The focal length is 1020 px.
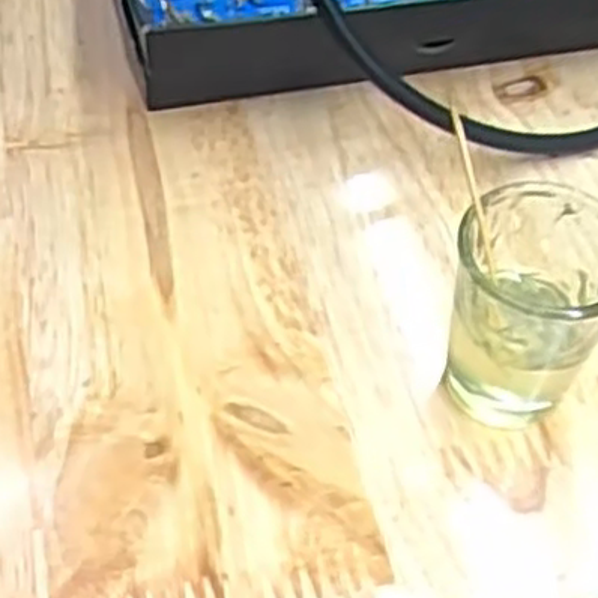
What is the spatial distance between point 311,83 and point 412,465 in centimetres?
12.8

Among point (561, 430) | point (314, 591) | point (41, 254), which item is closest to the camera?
point (314, 591)

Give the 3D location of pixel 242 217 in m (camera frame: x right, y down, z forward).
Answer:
(-0.015, -0.022, 0.274)

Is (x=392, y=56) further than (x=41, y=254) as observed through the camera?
Yes

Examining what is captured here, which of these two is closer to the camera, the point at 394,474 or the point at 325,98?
the point at 394,474

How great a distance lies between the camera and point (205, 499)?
223 mm

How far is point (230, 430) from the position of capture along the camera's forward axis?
234mm

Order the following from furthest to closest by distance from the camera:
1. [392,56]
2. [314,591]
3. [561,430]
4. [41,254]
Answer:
[392,56] > [41,254] > [561,430] > [314,591]

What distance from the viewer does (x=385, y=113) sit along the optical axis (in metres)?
0.302

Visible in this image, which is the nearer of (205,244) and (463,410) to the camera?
(463,410)

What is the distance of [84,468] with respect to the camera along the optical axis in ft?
0.741

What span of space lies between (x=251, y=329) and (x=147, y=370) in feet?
0.091

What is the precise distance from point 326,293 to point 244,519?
6.5 cm

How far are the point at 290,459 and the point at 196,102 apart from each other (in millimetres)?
120

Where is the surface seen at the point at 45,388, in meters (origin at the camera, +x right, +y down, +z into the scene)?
(-0.059, 0.021, 0.238)

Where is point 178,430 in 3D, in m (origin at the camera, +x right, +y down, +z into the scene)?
(-0.028, 0.030, 0.233)

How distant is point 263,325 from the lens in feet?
0.829

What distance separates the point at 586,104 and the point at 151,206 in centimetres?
13.4

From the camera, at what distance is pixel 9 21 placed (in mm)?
322

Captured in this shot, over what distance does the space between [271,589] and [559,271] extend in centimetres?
9.4

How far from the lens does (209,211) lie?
0.904 feet

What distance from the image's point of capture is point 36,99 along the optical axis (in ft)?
0.987

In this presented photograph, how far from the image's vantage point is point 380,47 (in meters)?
0.296
